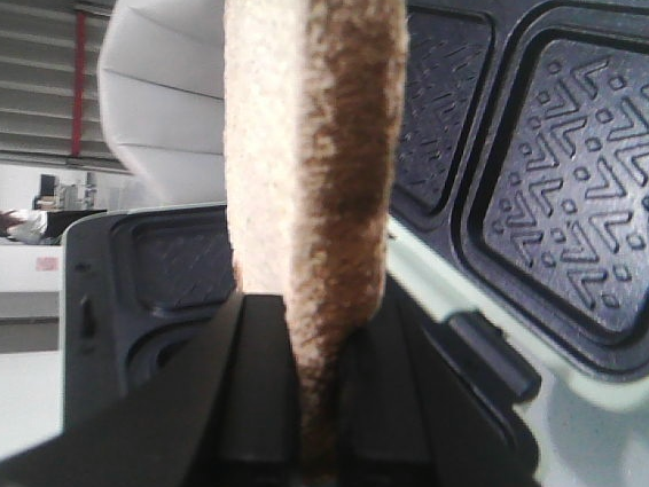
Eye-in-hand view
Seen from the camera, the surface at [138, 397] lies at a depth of 7.9 cm.
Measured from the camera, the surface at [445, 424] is 7.9 cm away.
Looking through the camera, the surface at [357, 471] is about 7.5 cm away.
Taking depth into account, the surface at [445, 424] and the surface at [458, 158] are 23.6 cm apart.
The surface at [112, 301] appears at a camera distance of 27.6 cm.
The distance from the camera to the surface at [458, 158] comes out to 29.8 cm.
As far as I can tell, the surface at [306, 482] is 10.6 cm from the camera.
